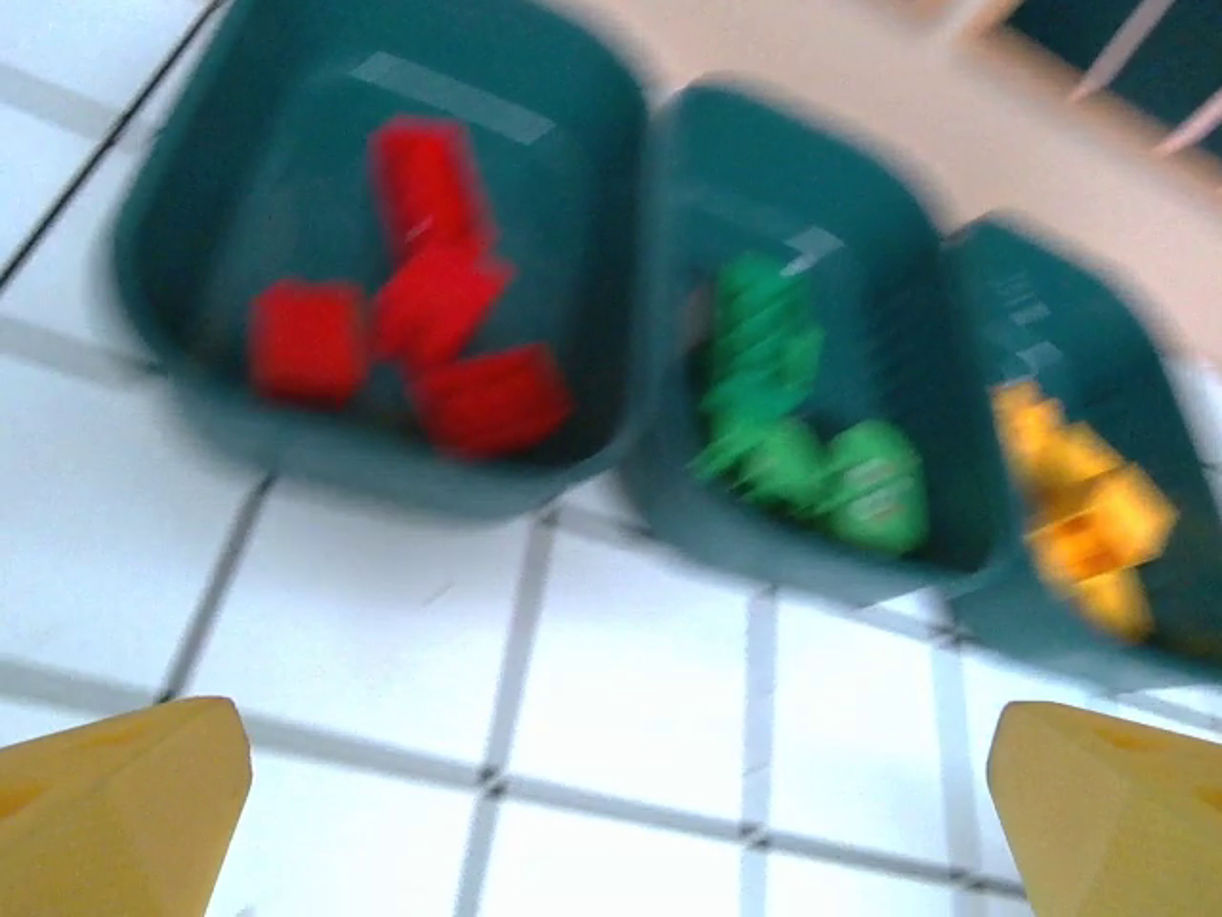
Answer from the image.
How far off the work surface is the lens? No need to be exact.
It's 26 centimetres up.
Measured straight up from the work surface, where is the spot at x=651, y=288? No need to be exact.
It's 7 centimetres up.
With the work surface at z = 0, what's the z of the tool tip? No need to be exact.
The drop is 17 centimetres.
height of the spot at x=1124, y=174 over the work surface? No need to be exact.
It's 9 centimetres up.
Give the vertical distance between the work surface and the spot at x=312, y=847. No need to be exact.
It's 0 centimetres up.
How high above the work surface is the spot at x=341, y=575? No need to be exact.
Its height is 0 centimetres.
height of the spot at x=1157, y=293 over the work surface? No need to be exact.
It's 3 centimetres up.
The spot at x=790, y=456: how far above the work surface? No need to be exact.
Its height is 3 centimetres.
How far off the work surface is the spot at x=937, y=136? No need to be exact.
Its height is 5 centimetres.
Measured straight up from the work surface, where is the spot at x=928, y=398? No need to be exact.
Its height is 4 centimetres.
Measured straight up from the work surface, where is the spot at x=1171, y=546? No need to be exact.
Its height is 4 centimetres.
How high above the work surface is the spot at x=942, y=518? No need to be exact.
Its height is 4 centimetres.
